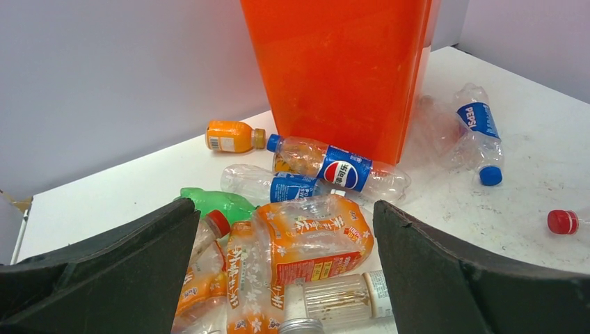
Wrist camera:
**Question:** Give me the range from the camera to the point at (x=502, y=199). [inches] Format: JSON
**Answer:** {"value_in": 18.6}

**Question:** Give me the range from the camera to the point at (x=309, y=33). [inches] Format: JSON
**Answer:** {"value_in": 15.6}

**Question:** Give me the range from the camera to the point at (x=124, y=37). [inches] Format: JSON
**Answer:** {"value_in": 21.2}

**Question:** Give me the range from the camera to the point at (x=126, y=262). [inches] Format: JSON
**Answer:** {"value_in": 3.4}

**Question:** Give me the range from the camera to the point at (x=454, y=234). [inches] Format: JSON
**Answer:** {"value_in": 17.4}

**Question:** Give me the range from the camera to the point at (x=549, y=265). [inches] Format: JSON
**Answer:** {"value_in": 15.4}

